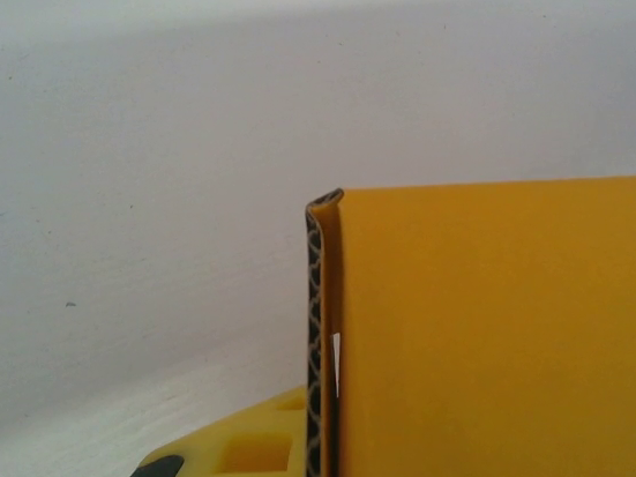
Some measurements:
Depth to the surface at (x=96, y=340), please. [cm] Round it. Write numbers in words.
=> Fourteen centimetres.
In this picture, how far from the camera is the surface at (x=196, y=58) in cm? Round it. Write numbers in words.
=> Eighteen centimetres.
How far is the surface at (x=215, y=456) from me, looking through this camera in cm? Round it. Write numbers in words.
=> Seven centimetres.
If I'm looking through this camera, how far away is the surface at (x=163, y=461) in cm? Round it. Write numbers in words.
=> Seven centimetres.
